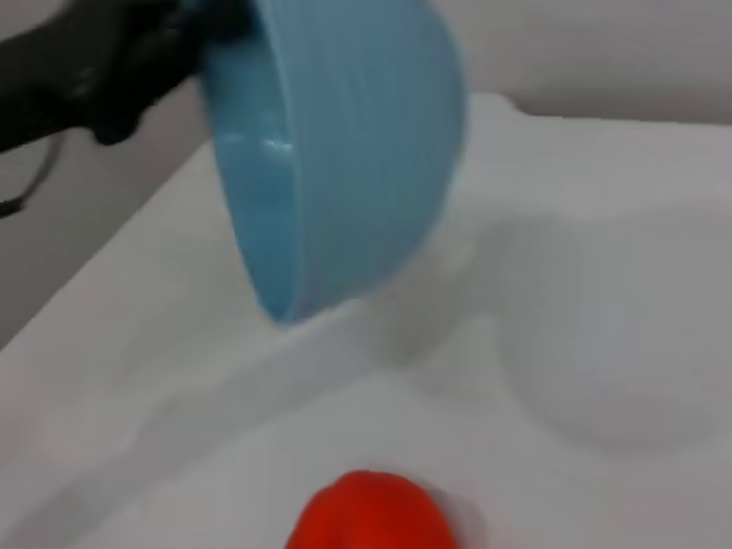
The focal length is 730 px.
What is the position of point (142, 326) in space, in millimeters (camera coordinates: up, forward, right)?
(-48, 673, -204)

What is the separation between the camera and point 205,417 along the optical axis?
53.5 centimetres

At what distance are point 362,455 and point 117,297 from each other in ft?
1.322

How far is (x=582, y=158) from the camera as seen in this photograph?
51.3 cm

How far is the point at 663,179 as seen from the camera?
45.8 cm

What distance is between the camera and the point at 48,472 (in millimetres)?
590

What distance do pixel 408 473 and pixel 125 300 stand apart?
0.423 meters

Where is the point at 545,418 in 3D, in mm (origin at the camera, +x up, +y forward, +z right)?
(-76, 384, 95)

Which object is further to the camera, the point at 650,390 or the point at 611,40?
the point at 611,40

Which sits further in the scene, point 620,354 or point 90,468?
point 90,468

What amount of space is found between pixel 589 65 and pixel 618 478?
0.321 meters

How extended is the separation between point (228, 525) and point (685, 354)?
0.282 meters

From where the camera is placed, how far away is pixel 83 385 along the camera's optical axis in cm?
65.6

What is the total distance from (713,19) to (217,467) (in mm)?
427

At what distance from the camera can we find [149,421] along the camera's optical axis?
567 mm

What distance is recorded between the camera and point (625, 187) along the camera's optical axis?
471 millimetres

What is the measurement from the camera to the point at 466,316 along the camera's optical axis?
0.466m

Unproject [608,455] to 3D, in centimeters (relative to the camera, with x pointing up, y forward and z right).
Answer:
(-8.8, 35.2, 11.7)

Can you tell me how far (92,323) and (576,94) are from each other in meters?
0.499

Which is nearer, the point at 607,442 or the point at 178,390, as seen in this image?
the point at 607,442

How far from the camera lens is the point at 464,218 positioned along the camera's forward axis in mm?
535
